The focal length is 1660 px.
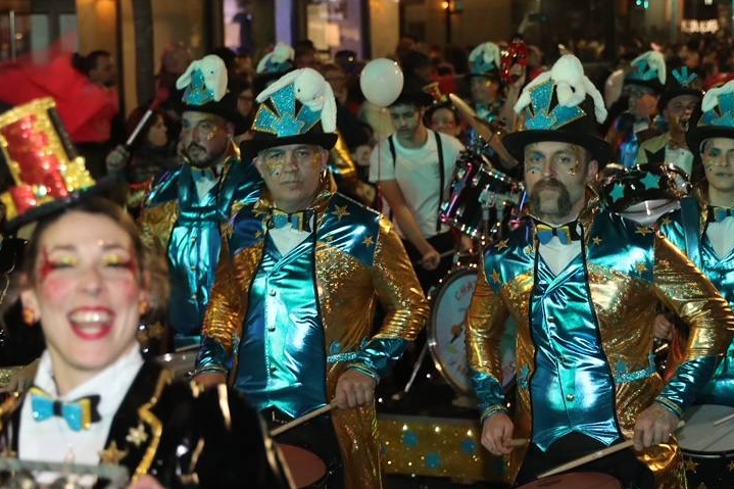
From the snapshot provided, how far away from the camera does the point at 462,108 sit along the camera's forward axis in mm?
12290

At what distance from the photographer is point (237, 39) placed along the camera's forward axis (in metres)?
24.9

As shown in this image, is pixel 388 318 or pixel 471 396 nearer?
pixel 388 318

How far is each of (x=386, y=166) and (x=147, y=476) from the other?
8597 mm

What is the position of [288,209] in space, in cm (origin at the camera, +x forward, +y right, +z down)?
(625, -30, -13)

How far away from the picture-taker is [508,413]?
5.92 meters

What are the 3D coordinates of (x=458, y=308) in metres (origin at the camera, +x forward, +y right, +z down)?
(9.53, 0.53, 0.37)

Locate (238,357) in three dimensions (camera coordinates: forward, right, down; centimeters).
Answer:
(624, -48, 43)

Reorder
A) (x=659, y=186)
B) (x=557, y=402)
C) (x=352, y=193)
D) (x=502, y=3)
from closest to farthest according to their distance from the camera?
(x=557, y=402) < (x=659, y=186) < (x=352, y=193) < (x=502, y=3)

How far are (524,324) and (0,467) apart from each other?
9.93ft

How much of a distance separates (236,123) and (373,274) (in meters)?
2.57

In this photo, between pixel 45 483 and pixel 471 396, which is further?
pixel 471 396

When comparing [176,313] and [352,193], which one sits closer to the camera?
[176,313]

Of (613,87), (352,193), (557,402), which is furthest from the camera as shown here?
(613,87)

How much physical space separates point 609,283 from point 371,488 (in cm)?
125

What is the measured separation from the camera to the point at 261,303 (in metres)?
6.19

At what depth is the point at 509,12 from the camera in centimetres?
4333

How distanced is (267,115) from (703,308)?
1836 millimetres

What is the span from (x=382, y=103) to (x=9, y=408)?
7983 millimetres

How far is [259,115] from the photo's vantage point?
6379 mm

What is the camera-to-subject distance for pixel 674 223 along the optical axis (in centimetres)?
696

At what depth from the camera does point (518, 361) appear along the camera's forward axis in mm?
5715

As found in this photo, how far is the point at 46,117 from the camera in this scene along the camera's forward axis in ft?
10.7
